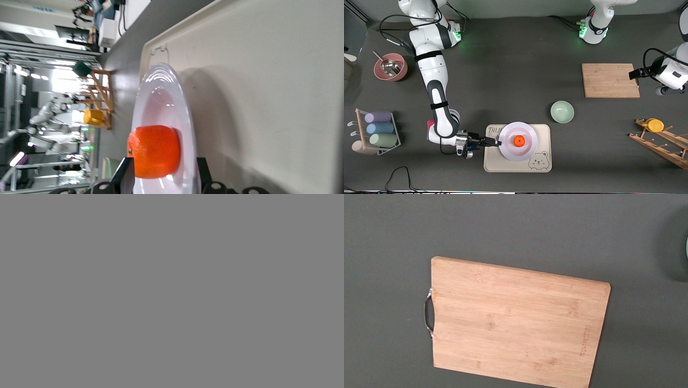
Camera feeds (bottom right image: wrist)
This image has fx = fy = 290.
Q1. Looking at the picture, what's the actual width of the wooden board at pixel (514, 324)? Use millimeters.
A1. For the wooden board at pixel (514, 324), the width is 325 mm.

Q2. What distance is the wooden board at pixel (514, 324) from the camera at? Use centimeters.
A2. The wooden board at pixel (514, 324) lies at roughly 56.0 cm from the camera.

